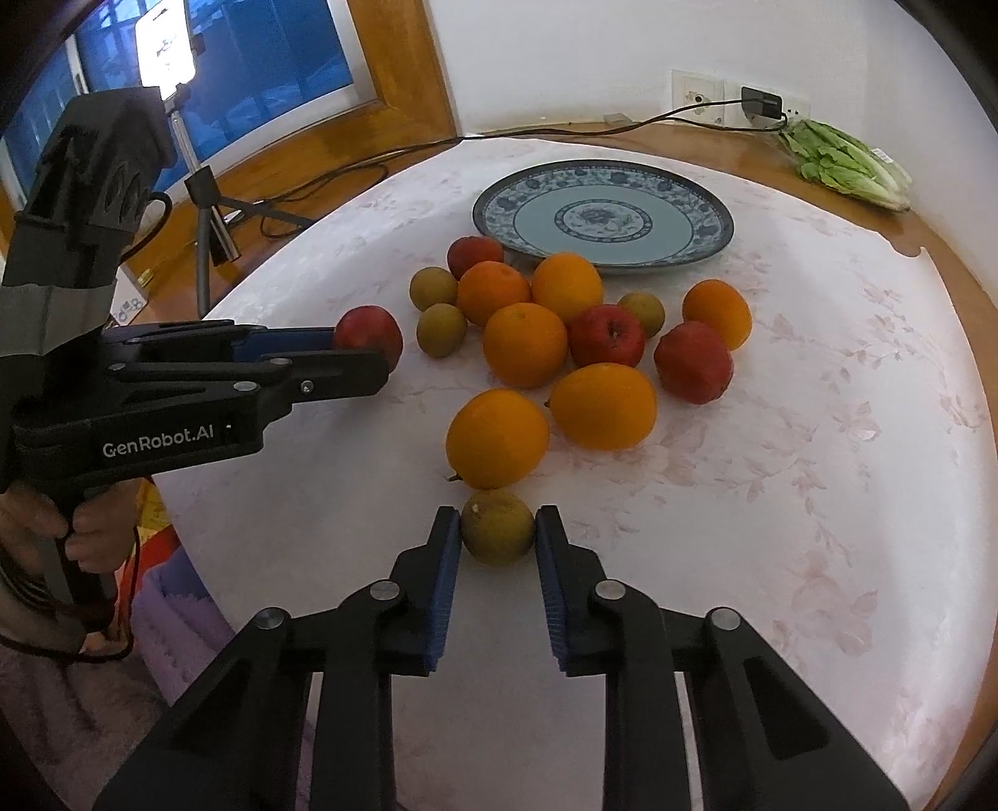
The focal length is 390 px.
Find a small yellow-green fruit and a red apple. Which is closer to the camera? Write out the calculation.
Small yellow-green fruit: pixel (497, 522), depth ≈ 11.1 cm
Red apple: pixel (608, 333), depth ≈ 14.0 cm
Comparison: 11.1 < 14.0
Closer: small yellow-green fruit
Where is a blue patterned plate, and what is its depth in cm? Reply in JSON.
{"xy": [632, 218], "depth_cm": 22.8}
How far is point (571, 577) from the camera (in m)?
0.08
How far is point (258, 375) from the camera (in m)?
0.10
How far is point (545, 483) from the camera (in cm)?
14.0
